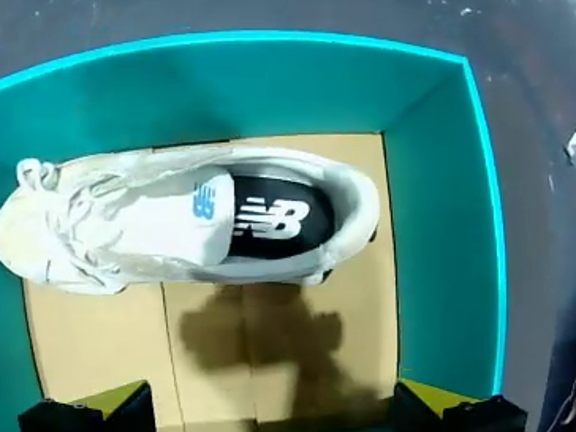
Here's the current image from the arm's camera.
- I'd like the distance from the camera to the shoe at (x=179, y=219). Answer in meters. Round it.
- Relative to the camera, the shoe at (x=179, y=219) sits at a depth of 0.19 m.
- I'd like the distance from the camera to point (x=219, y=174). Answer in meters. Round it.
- The distance between the lens and point (x=219, y=174) is 0.21 m.
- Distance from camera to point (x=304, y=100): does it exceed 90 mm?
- yes
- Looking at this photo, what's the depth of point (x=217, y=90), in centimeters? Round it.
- The estimated depth of point (x=217, y=90) from the camera is 21 cm.
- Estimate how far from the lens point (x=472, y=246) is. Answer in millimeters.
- In camera coordinates, point (x=472, y=246) has a depth of 194 mm.
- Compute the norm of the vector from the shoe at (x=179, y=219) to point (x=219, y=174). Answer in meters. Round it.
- A string stretched from the shoe at (x=179, y=219) to point (x=219, y=174) would measure 0.04 m.
